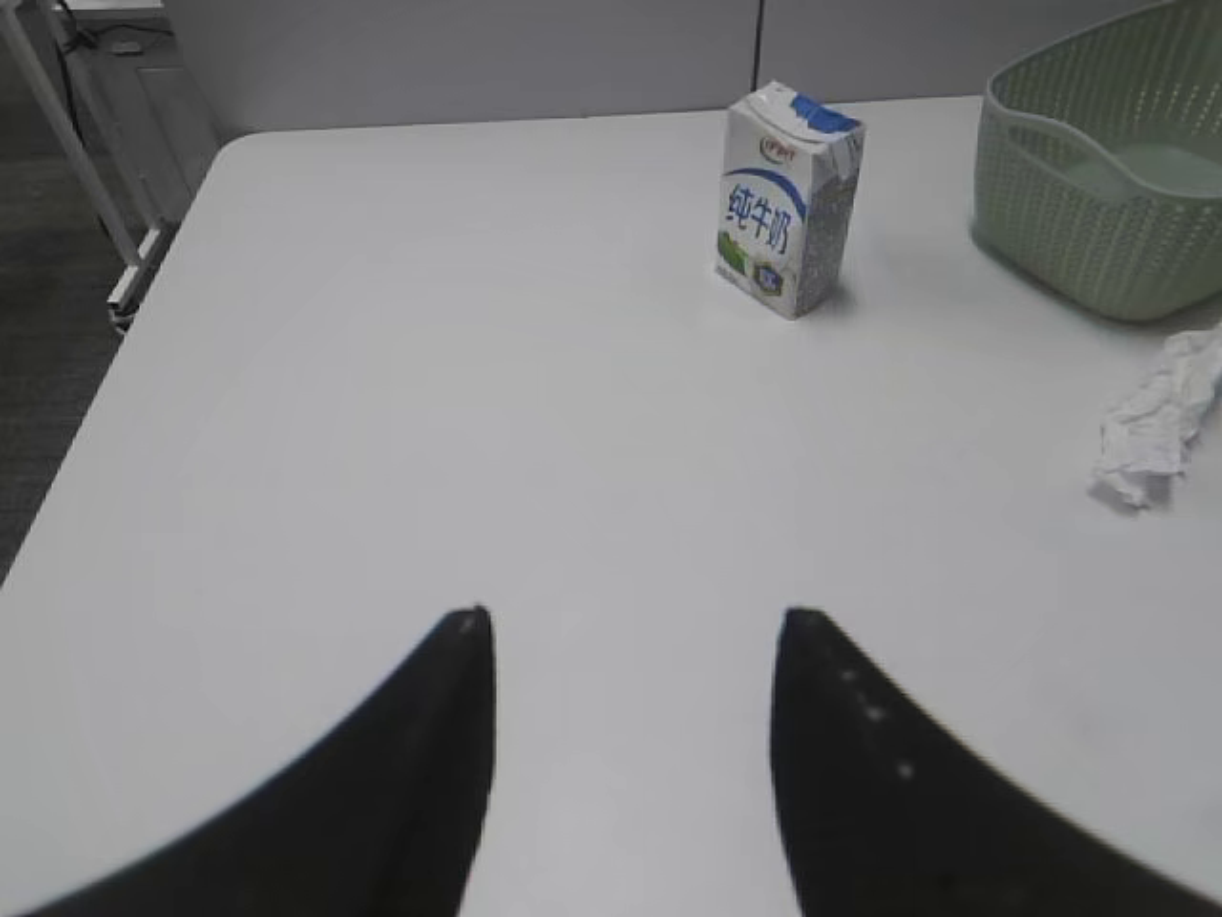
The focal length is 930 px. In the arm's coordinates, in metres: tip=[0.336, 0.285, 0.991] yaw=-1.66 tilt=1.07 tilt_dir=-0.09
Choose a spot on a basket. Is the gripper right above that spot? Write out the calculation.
Basket: pixel (1108, 172)
Spot straight below the gripper: below the image
Gap right in the image ≈ 0.231 m
Gap up in the image ≈ 0.335 m
Image right, in the arm's axes = (cos(yaw), sin(yaw)) = (cos(-1.66), sin(-1.66)) = (-0.089, -0.996)
Image up, in the arm's axes = (-sin(yaw), cos(yaw)) = (0.996, -0.089)
Move = gap right × image right + gap up × image up = 0.231 × (-0.089, -0.996) + 0.335 × (0.996, -0.089) = (0.313, -0.260) m
Goal = tip + move = (0.336, 0.285) + (0.313, -0.260) = (0.649, 0.025) m
Distance to move = √(0.313² + (-0.260)²) = 0.407 m
Lined up (within 0.02 m)? 0.407 ≥ 0.02, so no
